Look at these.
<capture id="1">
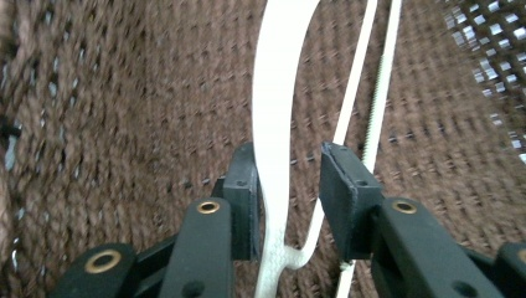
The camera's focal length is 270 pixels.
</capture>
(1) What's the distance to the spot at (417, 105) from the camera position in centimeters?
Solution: 19.7 cm.
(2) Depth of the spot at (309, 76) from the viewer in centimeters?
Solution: 20.6 cm.
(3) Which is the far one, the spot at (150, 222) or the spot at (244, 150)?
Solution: The spot at (150, 222).
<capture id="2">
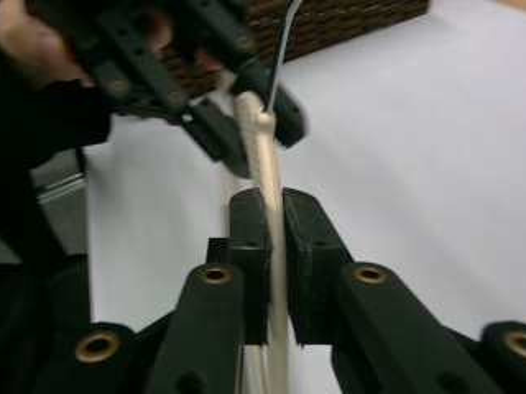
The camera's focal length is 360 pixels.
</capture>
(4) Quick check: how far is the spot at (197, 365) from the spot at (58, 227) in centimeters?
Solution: 141.8 cm.
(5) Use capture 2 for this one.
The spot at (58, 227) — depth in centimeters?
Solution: 125.6 cm.
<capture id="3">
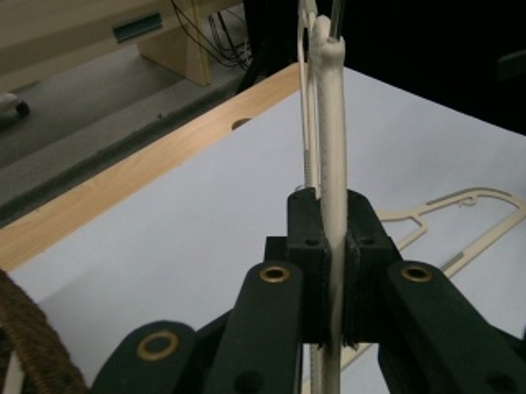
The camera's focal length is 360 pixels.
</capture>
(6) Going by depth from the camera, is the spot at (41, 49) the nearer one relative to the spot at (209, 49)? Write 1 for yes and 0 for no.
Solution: 1
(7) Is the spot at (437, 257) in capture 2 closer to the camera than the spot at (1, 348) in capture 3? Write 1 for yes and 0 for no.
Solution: 1
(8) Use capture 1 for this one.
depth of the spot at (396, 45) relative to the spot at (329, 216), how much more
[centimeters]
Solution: 12.2 cm.
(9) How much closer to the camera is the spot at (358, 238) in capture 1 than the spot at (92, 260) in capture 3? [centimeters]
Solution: 34.2 cm.
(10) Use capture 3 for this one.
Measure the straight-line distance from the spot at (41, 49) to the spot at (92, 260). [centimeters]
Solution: 115.5 cm.
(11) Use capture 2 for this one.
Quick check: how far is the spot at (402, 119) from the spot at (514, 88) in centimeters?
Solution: 9.9 cm.
